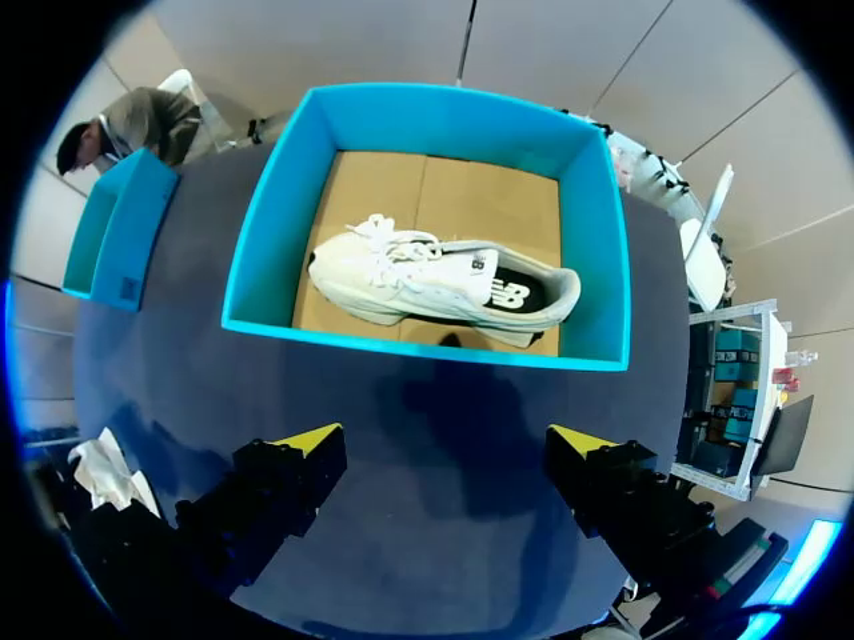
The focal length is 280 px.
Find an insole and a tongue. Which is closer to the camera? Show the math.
Insole: at (517, 292), depth: about 31.0 cm
Tongue: at (467, 272), depth: about 24.2 cm
Depths: 24.2 < 31.0
Answer: tongue
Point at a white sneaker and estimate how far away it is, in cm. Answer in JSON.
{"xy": [383, 274], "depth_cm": 25.9}
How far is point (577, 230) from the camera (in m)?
0.328
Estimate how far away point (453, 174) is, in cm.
36.7
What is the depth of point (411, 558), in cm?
31.1
